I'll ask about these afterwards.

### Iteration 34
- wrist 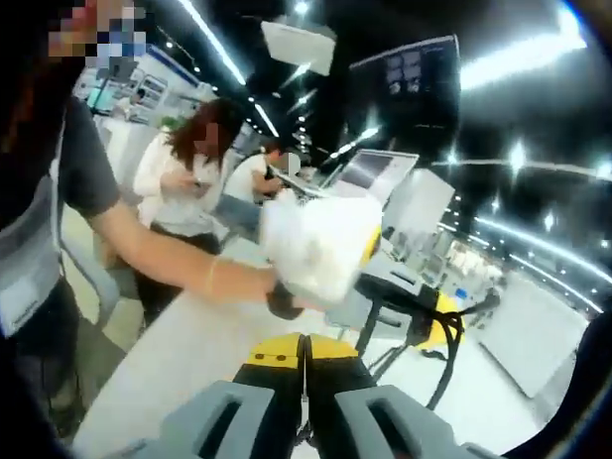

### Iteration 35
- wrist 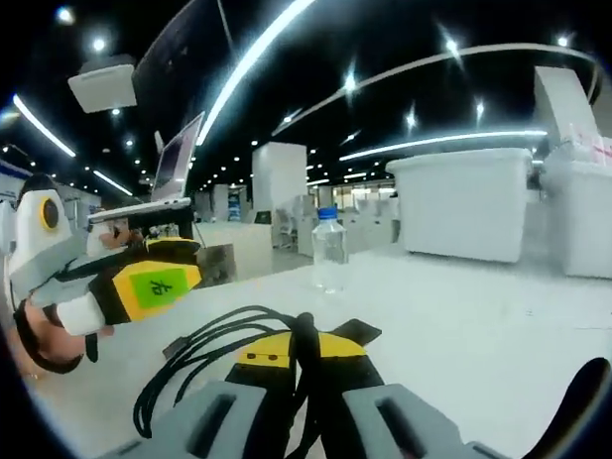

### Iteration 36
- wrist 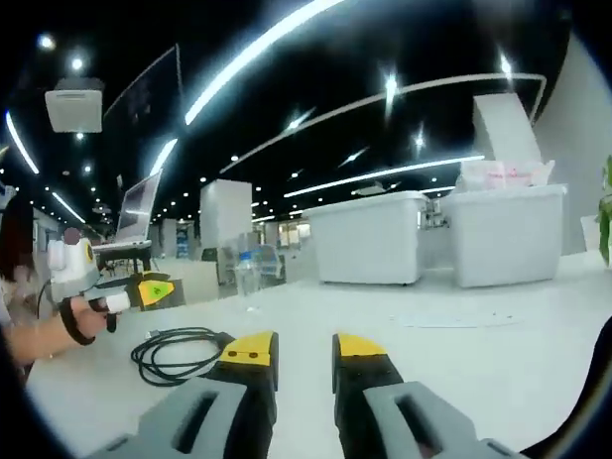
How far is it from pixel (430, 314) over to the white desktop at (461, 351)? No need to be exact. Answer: roughly 0.15 m
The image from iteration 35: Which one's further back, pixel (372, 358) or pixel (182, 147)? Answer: pixel (182, 147)
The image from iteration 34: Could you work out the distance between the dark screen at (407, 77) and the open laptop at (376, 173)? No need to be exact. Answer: roughly 0.39 m
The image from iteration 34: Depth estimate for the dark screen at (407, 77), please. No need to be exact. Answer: roughly 0.53 m
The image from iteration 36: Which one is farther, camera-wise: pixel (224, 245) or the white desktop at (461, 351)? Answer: pixel (224, 245)
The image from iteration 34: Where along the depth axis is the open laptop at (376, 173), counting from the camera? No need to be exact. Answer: roughly 0.69 m
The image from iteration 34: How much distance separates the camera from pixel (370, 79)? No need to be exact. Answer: roughly 0.70 m
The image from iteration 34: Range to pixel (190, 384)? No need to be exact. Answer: roughly 0.12 m
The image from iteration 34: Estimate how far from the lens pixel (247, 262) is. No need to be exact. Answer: roughly 0.40 m
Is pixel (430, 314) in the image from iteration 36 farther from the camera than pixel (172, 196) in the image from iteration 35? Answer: no
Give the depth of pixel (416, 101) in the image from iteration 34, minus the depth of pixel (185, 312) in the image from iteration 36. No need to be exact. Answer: 0.11 m
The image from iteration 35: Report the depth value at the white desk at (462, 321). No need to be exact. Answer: roughly 0.19 m
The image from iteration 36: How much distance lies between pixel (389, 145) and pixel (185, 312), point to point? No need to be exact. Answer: roughly 4.29 m
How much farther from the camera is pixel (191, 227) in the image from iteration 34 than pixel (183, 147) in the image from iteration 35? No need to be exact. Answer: 0.34 m
